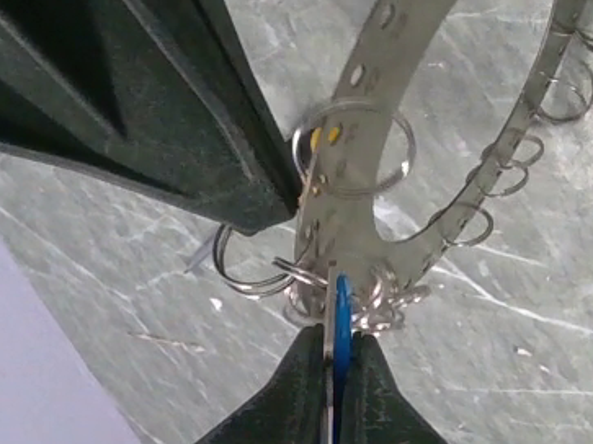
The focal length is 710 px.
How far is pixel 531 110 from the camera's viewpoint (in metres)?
0.249

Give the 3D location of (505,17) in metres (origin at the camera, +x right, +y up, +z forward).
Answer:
(0.073, 0.071, 0.242)

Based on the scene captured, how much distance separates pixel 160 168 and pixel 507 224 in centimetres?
18.6

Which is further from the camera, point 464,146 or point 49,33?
point 464,146

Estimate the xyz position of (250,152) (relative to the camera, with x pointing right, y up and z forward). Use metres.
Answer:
(-0.008, 0.013, 0.139)

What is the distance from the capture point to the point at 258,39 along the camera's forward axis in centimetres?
32.2

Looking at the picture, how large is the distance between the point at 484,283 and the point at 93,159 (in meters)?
0.218

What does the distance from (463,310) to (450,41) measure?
0.135m

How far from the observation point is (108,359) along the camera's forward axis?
66.7 cm

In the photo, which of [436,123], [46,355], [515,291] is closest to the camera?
[436,123]

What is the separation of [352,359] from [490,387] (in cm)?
25.7

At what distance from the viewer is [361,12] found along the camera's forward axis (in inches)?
10.99

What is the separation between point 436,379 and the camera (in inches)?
14.80

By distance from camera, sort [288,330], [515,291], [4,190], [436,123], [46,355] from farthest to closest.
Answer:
1. [46,355]
2. [4,190]
3. [288,330]
4. [515,291]
5. [436,123]

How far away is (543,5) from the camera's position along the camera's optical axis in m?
0.231

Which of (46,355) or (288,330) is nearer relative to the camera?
(288,330)

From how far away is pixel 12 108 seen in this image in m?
0.139

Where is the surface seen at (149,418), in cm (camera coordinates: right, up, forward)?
(-13.9, -19.0, 68.6)

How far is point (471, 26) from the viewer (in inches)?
9.92

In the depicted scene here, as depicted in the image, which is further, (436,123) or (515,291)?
(515,291)

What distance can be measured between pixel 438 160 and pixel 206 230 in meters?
0.184

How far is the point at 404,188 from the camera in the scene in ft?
1.034

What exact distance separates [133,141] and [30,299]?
1.935 feet
